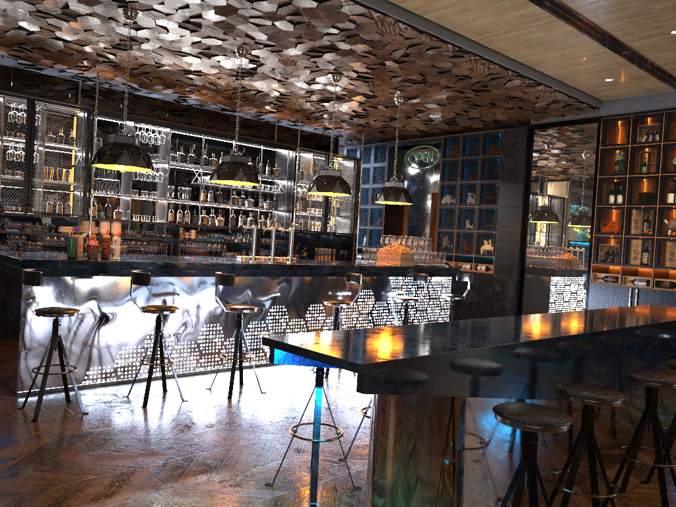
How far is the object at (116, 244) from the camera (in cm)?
559.1
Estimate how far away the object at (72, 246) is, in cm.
545.3
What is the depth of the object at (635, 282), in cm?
832.7
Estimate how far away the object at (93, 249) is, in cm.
543.0
